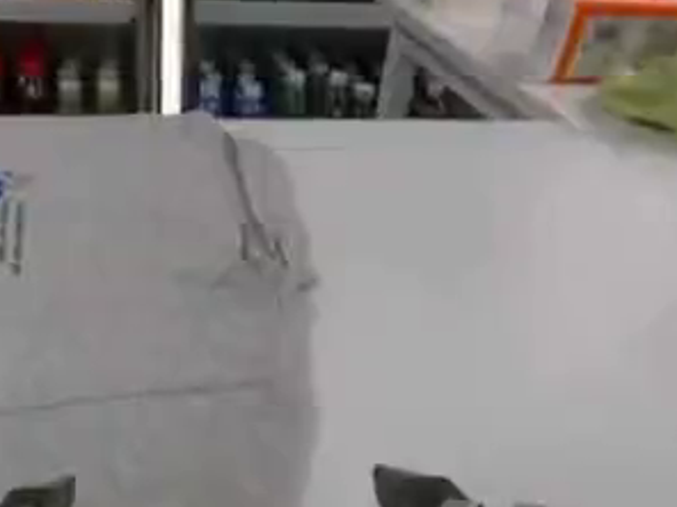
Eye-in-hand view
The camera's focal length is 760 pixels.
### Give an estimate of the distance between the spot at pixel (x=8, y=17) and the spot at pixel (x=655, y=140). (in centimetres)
99.7 cm

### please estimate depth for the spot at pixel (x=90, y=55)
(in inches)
57.1 in

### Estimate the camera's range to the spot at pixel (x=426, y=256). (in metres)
0.503 m

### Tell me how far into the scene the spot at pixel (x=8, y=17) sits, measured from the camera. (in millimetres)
1226 mm

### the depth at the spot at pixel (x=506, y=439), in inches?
14.3 in

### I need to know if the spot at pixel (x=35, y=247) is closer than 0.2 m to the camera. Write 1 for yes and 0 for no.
0

